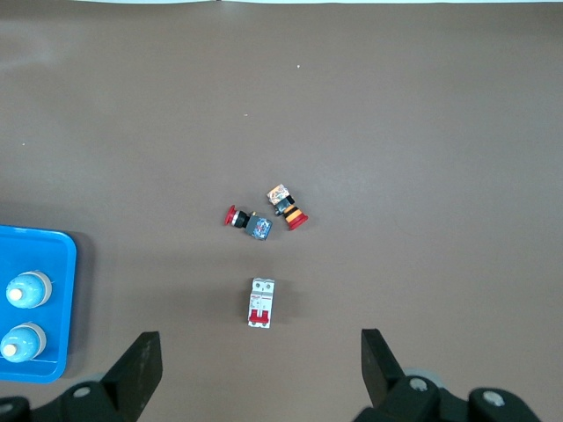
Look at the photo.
Question: Robot, how far forward along the approach axis is the white breaker from your fingertips?
Answer: In the gripper's forward direction, the gap from the tips to the white breaker measures 36.8 cm.

Question: How far should you strafe to line up with the white breaker?
Answer: Centering the tool tip on the white breaker calls for a sideways translation of 2.2 cm left.

